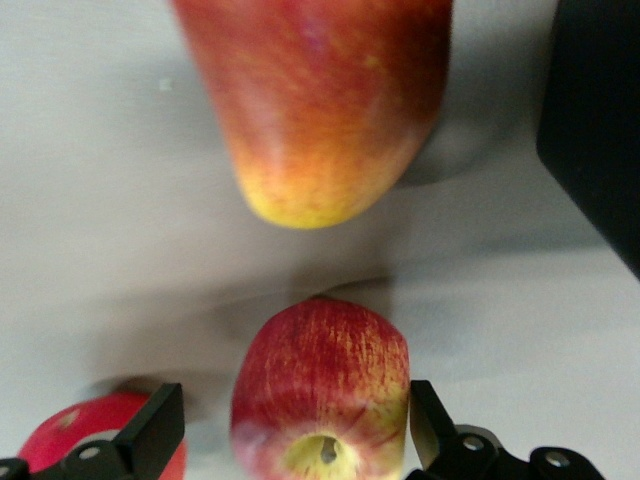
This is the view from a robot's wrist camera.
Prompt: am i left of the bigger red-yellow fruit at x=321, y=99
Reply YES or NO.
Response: YES

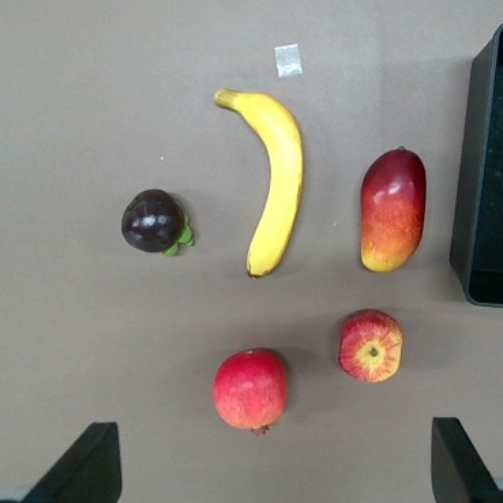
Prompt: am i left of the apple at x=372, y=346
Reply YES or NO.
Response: YES

